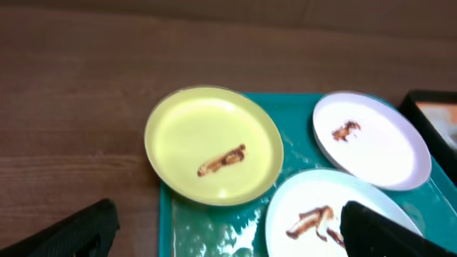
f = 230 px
In the gripper's forward direction, the gap from the tips to the yellow-green plate at 205,120 measures 24.6 centimeters.
Lining my fingers up with the small round white plate at 383,153 takes a sideways move of 24.3 centimeters to the right.
Along the gripper's pointing direction, the small round white plate at 383,153 lies ahead of the fingertips by 24.0 centimeters.
The yellow-green plate at 205,120 lies to the gripper's left.
